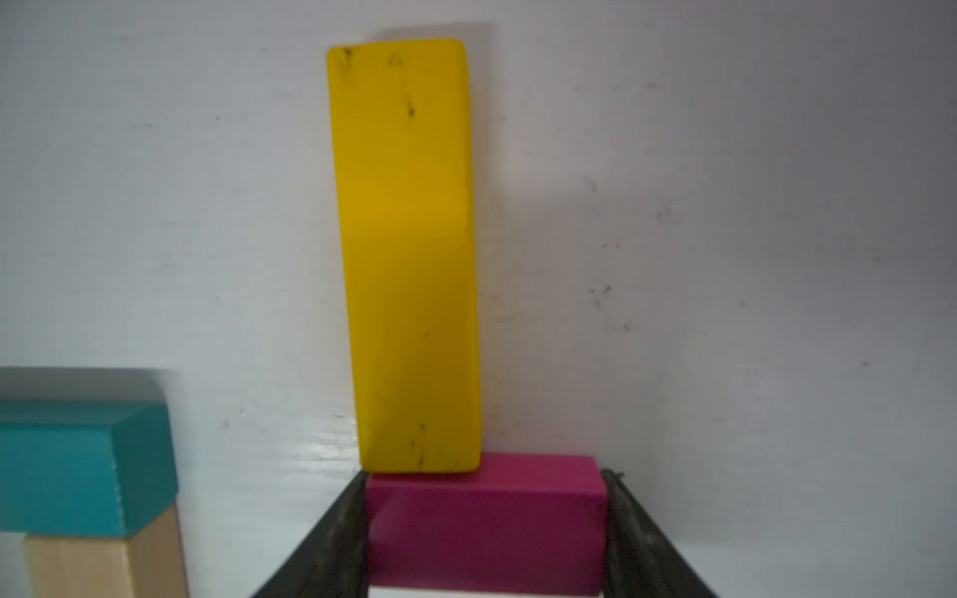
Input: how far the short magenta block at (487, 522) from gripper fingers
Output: Around 0.6 in to the short magenta block at (487, 522).
